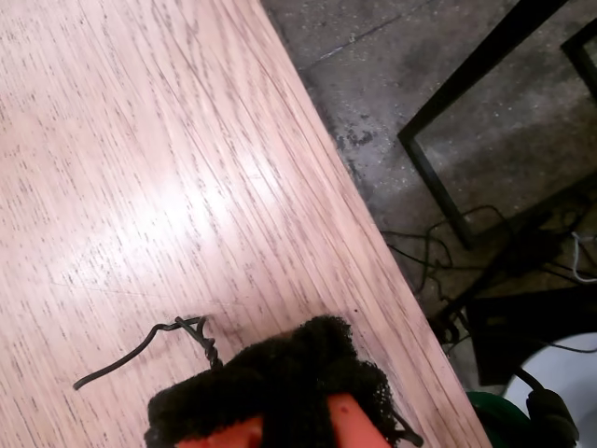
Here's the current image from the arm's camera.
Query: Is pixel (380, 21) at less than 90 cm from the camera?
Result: Yes
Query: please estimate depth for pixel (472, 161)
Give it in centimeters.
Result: 41.1
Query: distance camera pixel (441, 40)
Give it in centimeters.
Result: 40.5
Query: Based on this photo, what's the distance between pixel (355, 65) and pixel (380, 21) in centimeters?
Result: 6.1
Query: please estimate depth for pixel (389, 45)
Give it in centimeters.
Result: 41.0
